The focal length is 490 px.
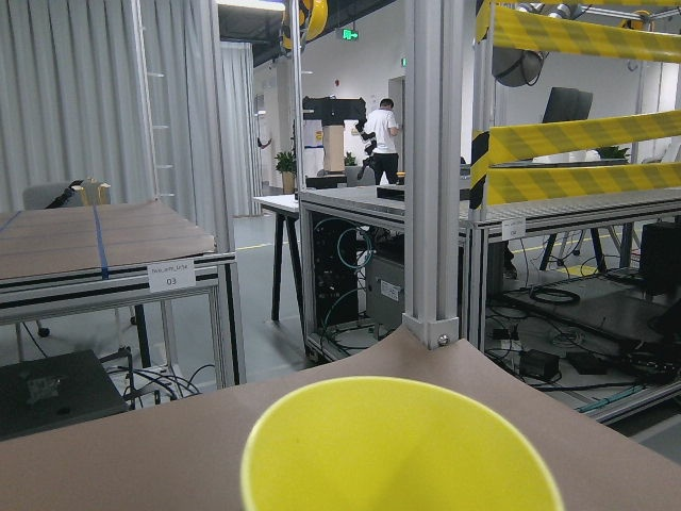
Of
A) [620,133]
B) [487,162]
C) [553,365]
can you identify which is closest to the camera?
[487,162]

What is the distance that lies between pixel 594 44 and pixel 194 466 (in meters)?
1.47

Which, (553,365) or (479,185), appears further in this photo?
(553,365)

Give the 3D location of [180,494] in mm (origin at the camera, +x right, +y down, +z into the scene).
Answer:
(-81, 120, 250)

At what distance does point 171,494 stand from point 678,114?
5.991ft

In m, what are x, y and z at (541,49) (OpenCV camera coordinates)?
(0.503, -0.523, 1.238)

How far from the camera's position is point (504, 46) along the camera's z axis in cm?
118.6

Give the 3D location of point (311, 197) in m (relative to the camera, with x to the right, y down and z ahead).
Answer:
(-0.126, -0.258, 2.117)

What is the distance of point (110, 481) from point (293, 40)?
2.08 m

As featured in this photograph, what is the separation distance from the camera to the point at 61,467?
0.898ft

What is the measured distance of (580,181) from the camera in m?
1.40

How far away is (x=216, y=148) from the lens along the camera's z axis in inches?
35.07

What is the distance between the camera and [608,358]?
202.9 centimetres

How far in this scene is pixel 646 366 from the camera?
1.93 m

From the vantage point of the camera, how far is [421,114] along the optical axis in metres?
0.35

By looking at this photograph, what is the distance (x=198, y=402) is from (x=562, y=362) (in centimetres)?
201.3

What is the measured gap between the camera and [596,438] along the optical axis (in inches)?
10.82

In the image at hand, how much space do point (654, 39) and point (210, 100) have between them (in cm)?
132.8

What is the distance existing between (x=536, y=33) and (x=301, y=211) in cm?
124.0

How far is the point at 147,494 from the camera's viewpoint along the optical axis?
0.25 metres

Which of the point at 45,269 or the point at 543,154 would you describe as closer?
the point at 45,269

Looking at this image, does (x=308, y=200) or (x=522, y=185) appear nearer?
(x=522, y=185)

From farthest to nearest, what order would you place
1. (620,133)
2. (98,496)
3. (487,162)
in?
(620,133) > (487,162) > (98,496)
